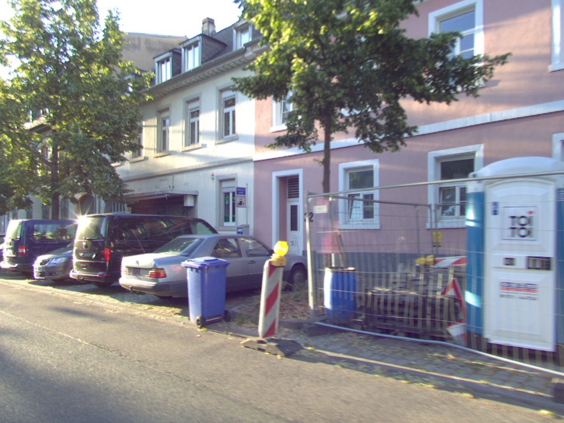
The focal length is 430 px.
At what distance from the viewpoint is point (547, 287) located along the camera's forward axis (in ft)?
15.7

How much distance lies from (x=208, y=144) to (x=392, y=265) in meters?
9.65

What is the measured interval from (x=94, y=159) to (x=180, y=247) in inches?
371

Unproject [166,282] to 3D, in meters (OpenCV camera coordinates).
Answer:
(-2.15, 1.30, 7.91)

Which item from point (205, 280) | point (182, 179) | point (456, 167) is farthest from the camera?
point (182, 179)

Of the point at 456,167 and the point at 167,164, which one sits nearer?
the point at 456,167

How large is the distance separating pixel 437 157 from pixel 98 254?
9.20 meters

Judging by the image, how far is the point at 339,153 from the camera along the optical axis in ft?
45.7

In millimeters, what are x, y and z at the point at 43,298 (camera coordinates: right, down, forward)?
(-5692, 2005, 10054)

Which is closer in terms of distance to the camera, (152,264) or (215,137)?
(152,264)

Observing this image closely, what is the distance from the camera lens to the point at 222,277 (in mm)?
6885

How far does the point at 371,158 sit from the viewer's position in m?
13.2

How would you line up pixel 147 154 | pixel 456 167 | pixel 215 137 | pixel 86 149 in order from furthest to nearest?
pixel 147 154
pixel 215 137
pixel 86 149
pixel 456 167

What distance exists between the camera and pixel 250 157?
16.6 metres

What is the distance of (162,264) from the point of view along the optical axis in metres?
7.90

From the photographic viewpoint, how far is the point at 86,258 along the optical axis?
10.3 metres

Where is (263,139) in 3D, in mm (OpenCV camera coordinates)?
(-729, -2644, 16217)

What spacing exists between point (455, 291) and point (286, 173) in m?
9.85

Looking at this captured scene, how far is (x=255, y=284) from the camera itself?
9.50 meters

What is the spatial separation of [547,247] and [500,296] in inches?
29.6

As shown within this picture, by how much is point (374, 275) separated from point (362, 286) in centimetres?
167

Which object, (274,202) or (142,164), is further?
(142,164)

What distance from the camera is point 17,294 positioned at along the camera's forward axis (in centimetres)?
1066
